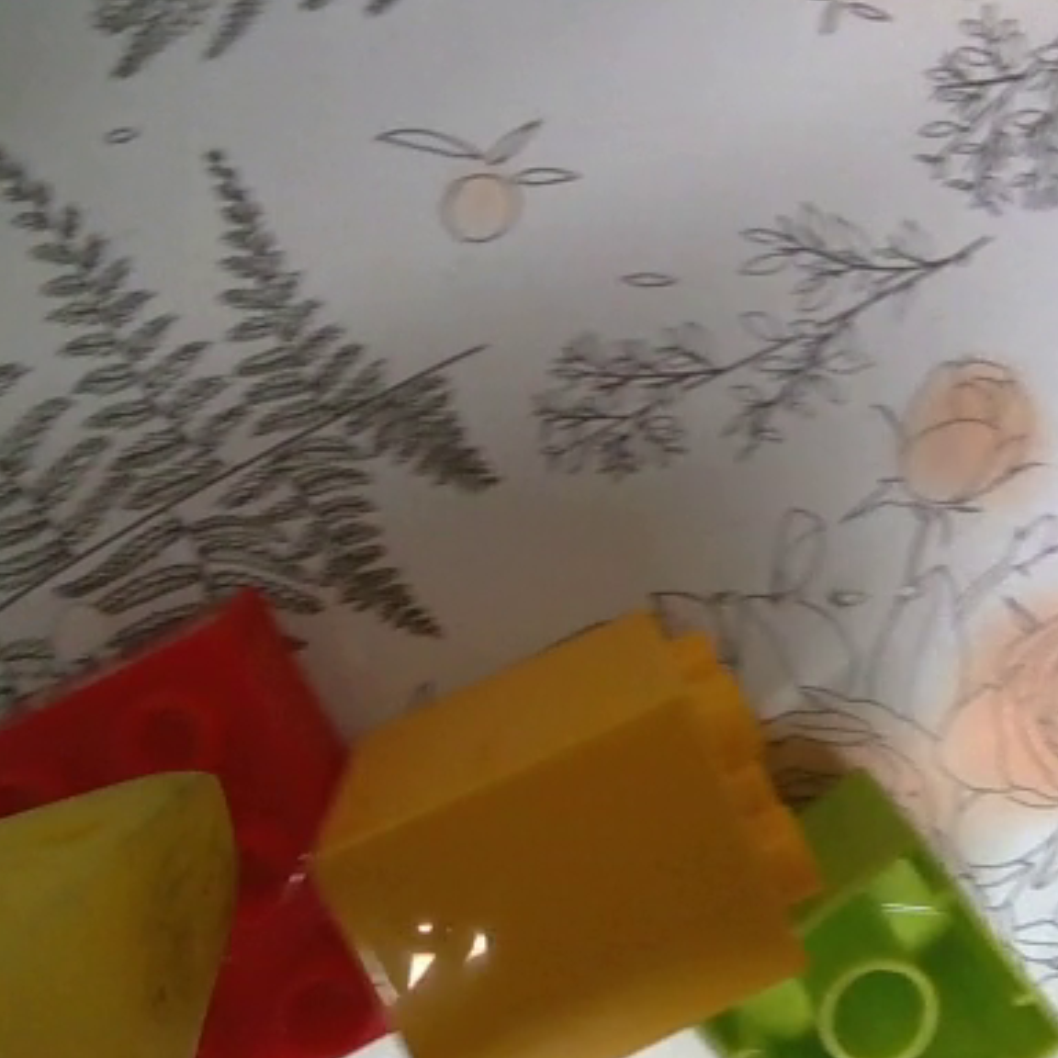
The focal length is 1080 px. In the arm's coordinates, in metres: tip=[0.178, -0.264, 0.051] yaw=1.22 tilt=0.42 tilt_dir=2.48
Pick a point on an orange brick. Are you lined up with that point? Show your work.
Orange brick: pixel (557, 863)
Spot straight below the gripper: (648, 787)
Error right in the image ~ -0.009 m
Error up in the image ~ -0.008 m
Image right, in the arm's axes = (cos(yaw), sin(yaw)) = (cos(1.22), sin(1.22)) = (0.344, 0.939)
Image up, in the arm's axes = (-sin(yaw), cos(yaw)) = (-0.939, 0.344)
Move = error right * image right + error up * image up = -0.009 * (0.344, 0.939) + (-0.008) * (-0.939, 0.344) = (0.004, -0.011) m
New position = tip + move = (0.178, -0.264) + (0.004, -0.011) = (0.182, -0.275) m
Length of the move = sqrt(0.004**2 + (-0.011)**2) = 0.012 m
Lined up (within 0.02 m)? 0.012 < 0.02, so yes
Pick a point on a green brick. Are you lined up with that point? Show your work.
Green brick: pixel (877, 987)
Spot straight below the gripper: (648, 787)
Error right in the image ~ 0.027 m
Error up in the image ~ -0.031 m
Image right, in the arm's axes = (cos(yaw), sin(yaw)) = (cos(1.22), sin(1.22)) = (0.344, 0.939)
Image up, in the arm's axes = (-sin(yaw), cos(yaw)) = (-0.939, 0.344)
Move = error right * image right + error up * image up = 0.027 * (0.344, 0.939) + (-0.031) * (-0.939, 0.344) = (0.038, 0.015) m
New position = tip + move = (0.178, -0.264) + (0.038, 0.015) = (0.216, -0.249) m
Length of the move = sqrt(0.038**2 + 0.015**2) = 0.041 m
Lined up (within 0.02 m)? 0.041 >= 0.02, so no
